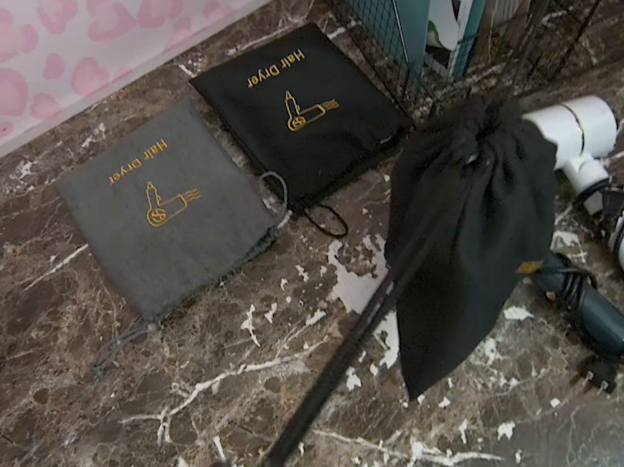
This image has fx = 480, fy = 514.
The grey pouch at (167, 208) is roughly 199 millimeters across.
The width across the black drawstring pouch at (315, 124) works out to 195 millimeters.
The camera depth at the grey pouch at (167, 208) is 600 millimeters.
